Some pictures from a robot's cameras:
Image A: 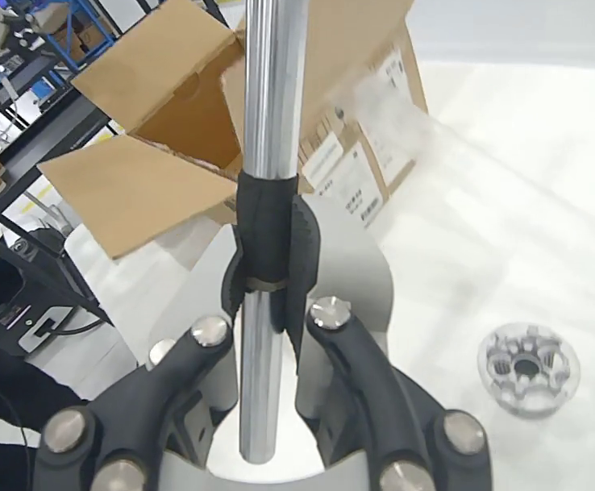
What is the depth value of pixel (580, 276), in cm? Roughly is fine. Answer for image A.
~32 centimeters

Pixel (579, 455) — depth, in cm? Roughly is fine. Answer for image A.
~27 centimeters

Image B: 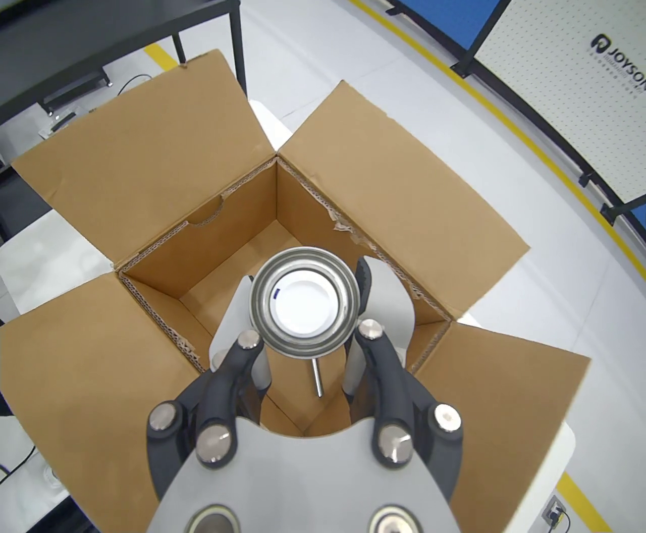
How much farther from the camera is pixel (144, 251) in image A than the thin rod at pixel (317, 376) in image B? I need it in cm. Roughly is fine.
26 centimeters

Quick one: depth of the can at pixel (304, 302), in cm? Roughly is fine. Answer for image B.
~9 centimeters

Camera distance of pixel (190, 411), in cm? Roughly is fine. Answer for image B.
~7 centimeters

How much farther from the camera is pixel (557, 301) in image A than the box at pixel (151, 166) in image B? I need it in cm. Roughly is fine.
8 centimeters

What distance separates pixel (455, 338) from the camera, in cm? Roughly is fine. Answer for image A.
~34 centimeters

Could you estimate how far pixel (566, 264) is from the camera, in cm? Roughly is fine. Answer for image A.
~33 centimeters

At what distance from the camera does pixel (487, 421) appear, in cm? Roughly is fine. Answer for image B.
~20 centimeters

